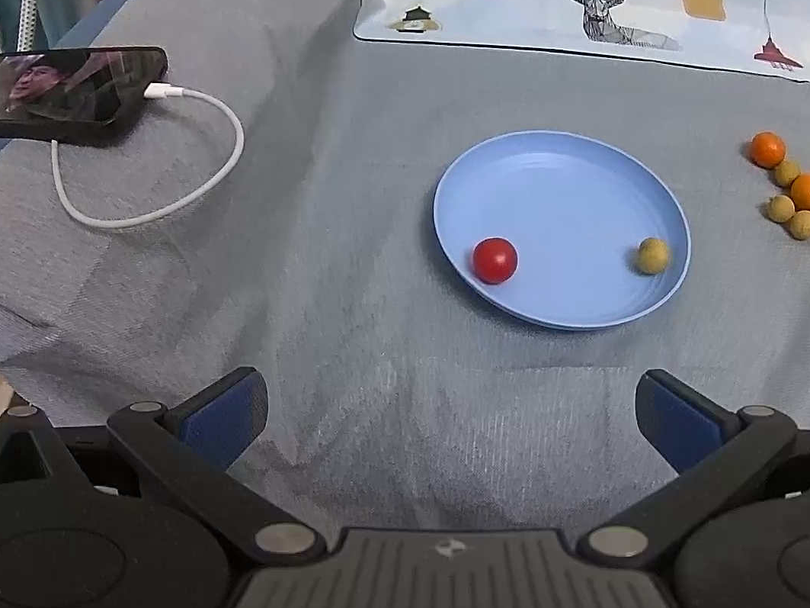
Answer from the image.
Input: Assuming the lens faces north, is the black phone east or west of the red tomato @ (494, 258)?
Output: west
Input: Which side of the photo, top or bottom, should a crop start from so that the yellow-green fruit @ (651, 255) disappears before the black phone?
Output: bottom
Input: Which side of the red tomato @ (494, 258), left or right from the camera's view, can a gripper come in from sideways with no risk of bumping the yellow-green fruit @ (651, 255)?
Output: left
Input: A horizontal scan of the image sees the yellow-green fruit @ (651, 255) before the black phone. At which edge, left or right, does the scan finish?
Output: left
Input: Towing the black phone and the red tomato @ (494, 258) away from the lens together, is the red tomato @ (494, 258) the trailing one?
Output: no
